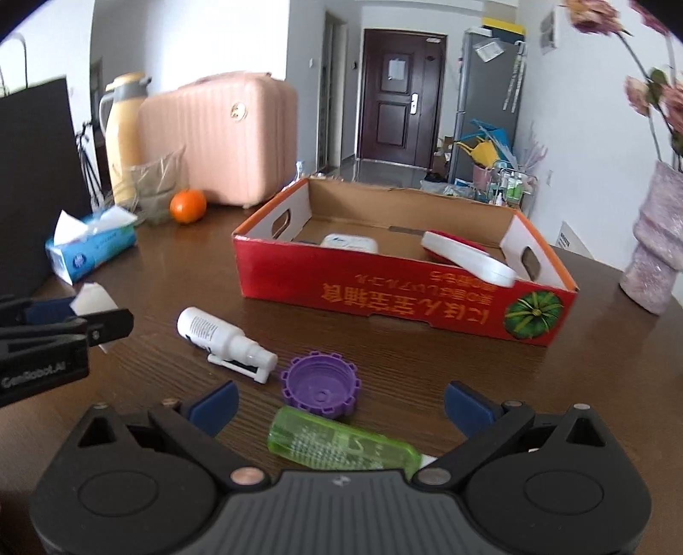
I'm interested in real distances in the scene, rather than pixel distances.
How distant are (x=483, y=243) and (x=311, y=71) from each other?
311.0 centimetres

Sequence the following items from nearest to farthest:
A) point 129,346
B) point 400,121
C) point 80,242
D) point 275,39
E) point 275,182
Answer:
point 129,346, point 80,242, point 275,182, point 275,39, point 400,121

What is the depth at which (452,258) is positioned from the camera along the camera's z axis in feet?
0.896

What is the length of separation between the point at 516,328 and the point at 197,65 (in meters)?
3.422

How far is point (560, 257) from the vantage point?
18.23 inches

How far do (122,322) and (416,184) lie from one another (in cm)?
381.6

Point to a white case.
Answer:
[350, 243]

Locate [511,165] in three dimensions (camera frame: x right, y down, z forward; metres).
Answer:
(1.170, -0.994, 1.824)

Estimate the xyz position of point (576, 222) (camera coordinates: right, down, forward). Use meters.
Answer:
(0.998, -0.367, 1.054)

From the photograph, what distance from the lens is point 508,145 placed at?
1956 mm

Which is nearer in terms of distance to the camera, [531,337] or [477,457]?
[477,457]

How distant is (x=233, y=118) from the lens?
418 mm

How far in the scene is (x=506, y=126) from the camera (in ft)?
7.292

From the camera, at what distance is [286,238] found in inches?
16.04

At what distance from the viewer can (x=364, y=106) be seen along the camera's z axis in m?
3.970

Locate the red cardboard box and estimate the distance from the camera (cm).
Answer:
(384,290), 27.8 cm

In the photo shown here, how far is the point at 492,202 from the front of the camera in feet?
6.038

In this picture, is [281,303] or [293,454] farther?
[281,303]

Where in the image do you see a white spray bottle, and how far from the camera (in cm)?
(226, 342), 23.4 cm

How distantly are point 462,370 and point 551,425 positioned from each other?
18.6 cm

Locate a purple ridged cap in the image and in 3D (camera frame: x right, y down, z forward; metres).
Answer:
[319, 384], at (-0.016, 0.054, 0.221)

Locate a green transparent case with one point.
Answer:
(341,444)
